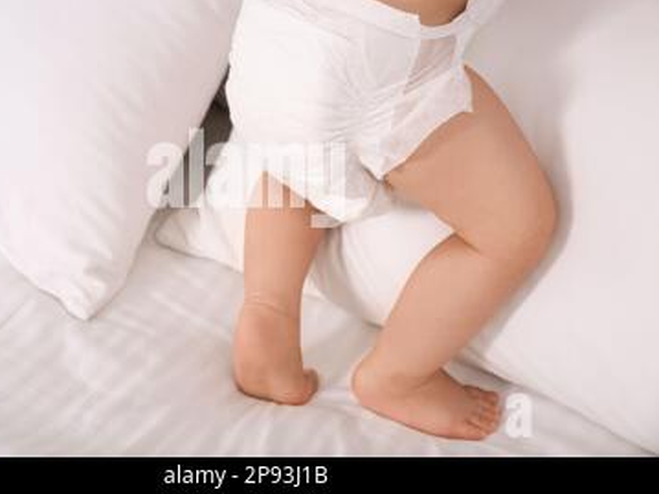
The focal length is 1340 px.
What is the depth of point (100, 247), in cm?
117.0
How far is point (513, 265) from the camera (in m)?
1.046
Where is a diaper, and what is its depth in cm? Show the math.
Location: (340, 81)
Edge pixels: (234, 111), (502, 0)
Size in the image = √((502 - 234)² + (111 - 0)²) = 290 px
Real size ≈ 22.0 cm
Depth = focal length × real size / size in the image = 1340 × 22.0 / 290 = 101.7 cm
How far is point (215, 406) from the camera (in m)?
1.114
